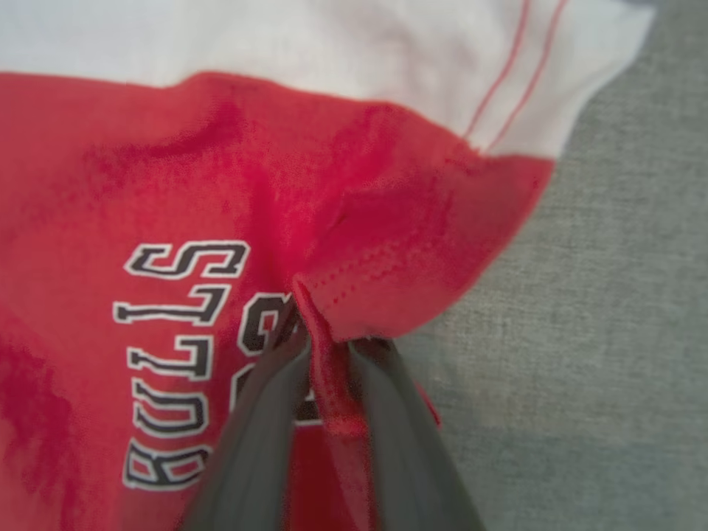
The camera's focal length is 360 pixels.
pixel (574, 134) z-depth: 9.7 cm.
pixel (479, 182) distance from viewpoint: 9.2 cm.
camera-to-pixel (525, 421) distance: 10.2 cm.
